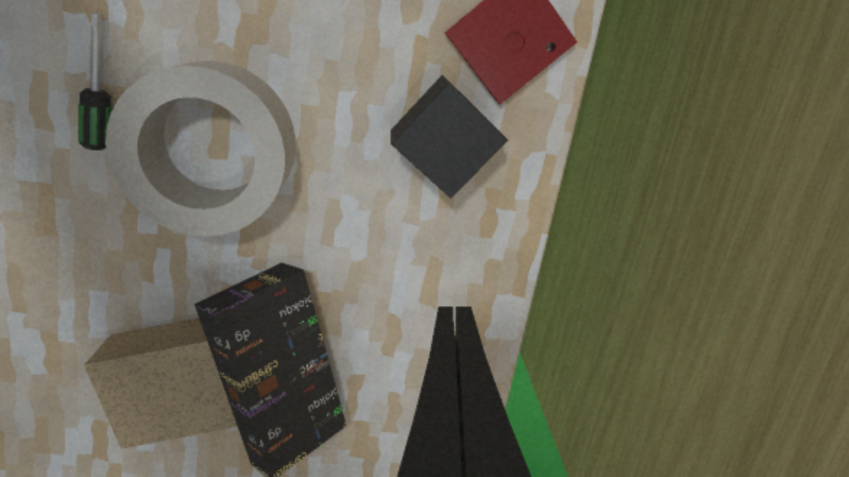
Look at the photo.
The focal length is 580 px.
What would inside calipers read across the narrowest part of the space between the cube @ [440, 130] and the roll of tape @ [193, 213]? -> 7 cm.
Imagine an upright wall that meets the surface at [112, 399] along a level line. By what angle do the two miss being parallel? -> 90 degrees.
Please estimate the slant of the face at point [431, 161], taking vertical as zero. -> 90 degrees.
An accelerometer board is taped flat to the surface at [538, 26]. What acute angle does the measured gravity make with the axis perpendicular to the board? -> 0 degrees.
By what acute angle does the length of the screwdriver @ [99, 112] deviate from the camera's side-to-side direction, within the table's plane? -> 79 degrees.
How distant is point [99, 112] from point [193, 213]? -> 10 cm.
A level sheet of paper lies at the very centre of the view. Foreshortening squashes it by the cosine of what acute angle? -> 21 degrees.
